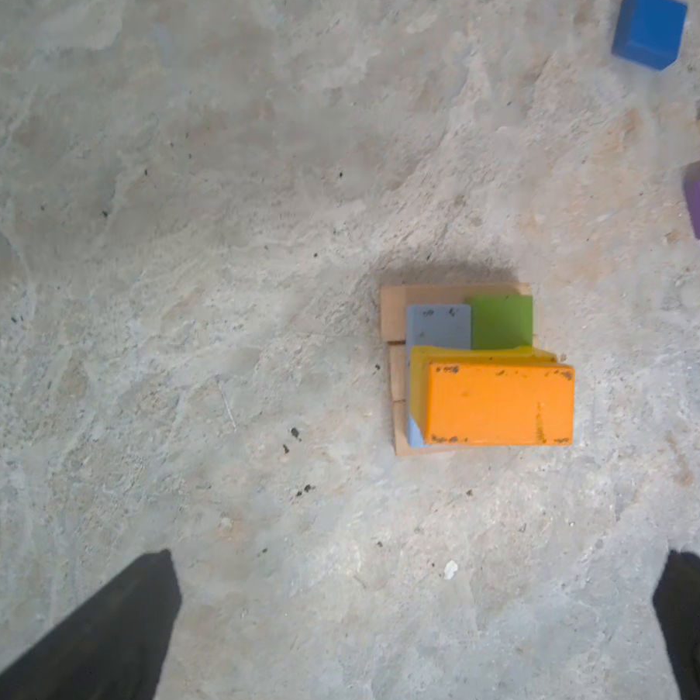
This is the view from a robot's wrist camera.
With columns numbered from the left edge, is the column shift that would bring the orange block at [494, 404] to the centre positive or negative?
negative
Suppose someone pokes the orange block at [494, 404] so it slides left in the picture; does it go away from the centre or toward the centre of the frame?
toward the centre
